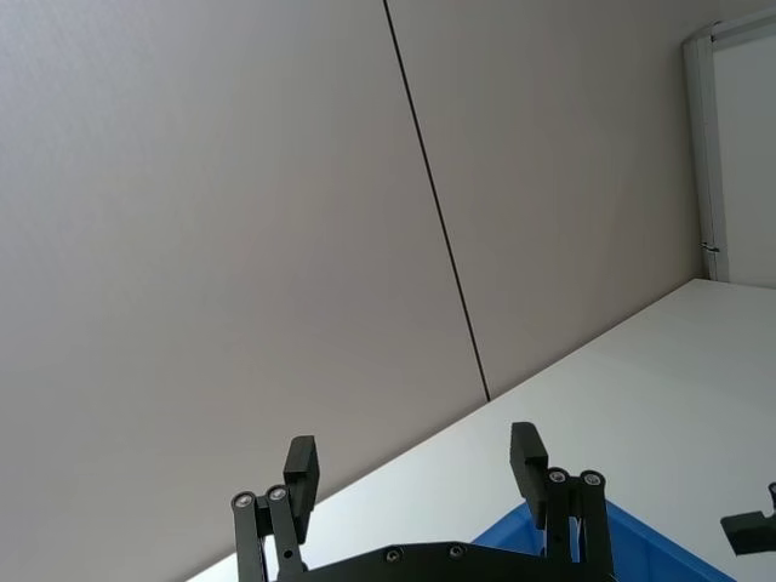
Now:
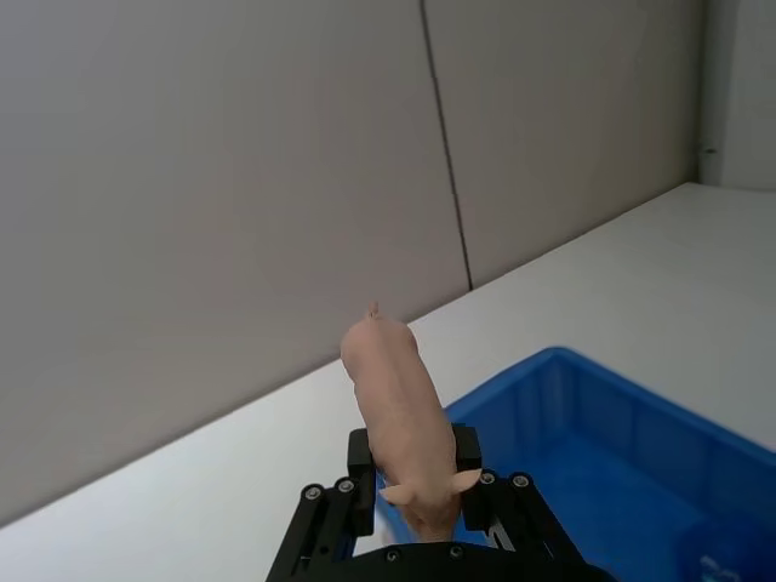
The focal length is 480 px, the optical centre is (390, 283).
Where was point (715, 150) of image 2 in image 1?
[718, 250]
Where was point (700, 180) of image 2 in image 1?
[708, 275]
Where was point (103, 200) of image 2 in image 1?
[142, 345]
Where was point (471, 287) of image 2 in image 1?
[488, 398]
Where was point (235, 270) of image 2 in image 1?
[259, 399]
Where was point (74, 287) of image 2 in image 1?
[113, 425]
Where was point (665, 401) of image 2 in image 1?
[669, 546]
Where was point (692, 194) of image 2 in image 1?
[701, 291]
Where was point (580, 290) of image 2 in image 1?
[592, 400]
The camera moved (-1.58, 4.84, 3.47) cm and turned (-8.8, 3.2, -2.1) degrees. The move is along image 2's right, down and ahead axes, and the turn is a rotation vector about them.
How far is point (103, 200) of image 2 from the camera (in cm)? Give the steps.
Match in image 1: (142, 345)
Lens distortion: small
With the camera's turn undone = (142, 345) rotated by (8.8, -3.2, 2.1) degrees = (108, 262)
Disparity in y = 262 - 200 = 62 px
Pixels from centre = 262 - 283 = -21 px
Depth = (focal length * move down - pixels from centre * move ahead) / disparity = (480 * 4.84 - (-21) * 3.47) / 62 = (2323.2 - (-72.87)) / 62 = 2396.07 / 62 = 38.6 cm
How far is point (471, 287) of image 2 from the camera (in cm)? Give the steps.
Match in image 1: (488, 398)
Lens distortion: small
With the camera's turn undone = (488, 398) rotated by (8.8, -3.2, 2.1) degrees = (455, 324)
Disparity in y = 324 - 287 = 37 px
Pixels from centre = 324 - 283 = 41 px
Depth = (focal length * move down - pixels from centre * move ahead) / disparity = (480 * 4.84 - 41 * 3.47) / 37 = (2323.2 - 142.27) / 37 = 2180.93 / 37 = 58.9 cm
